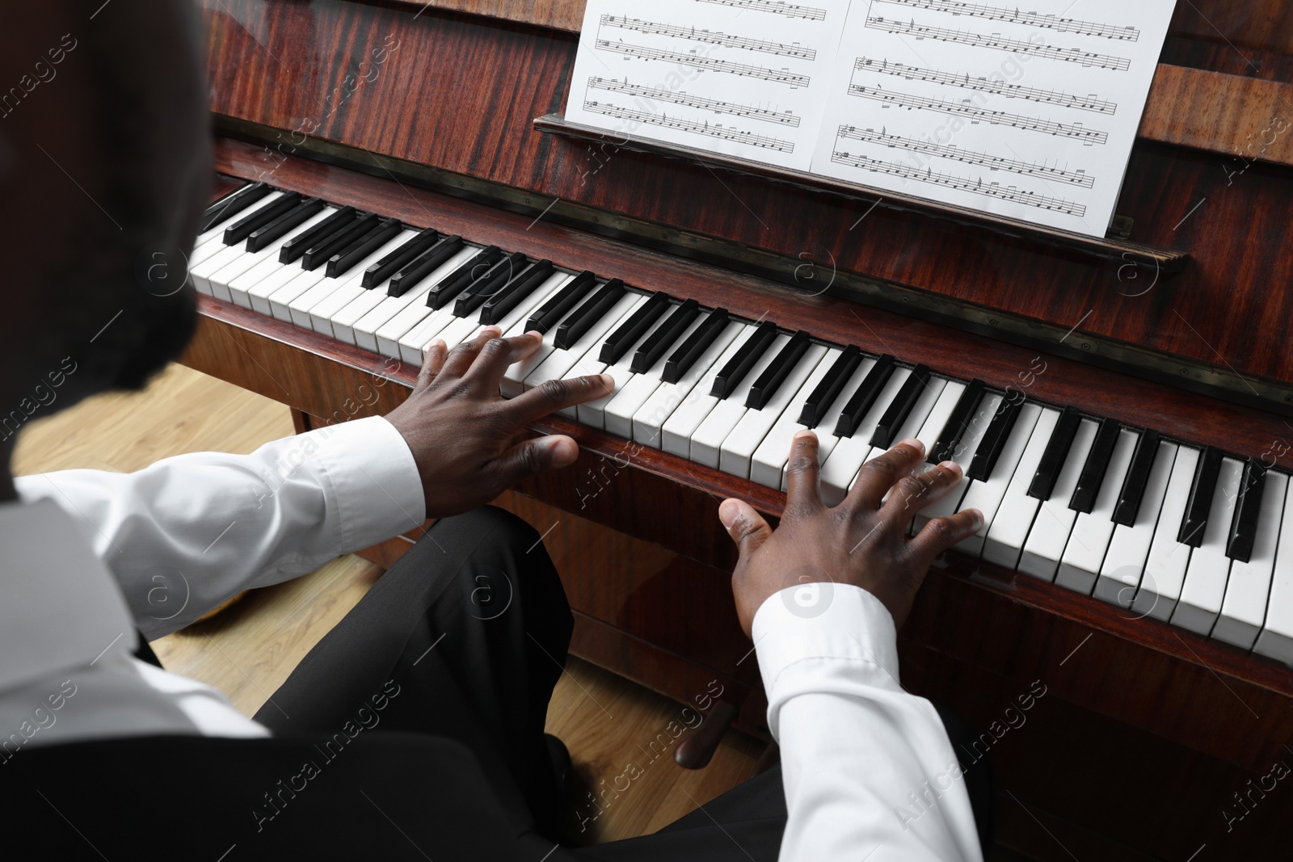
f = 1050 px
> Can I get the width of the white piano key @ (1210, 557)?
2.7 cm
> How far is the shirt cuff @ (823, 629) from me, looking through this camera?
69.7 cm
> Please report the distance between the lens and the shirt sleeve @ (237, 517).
72.4 cm
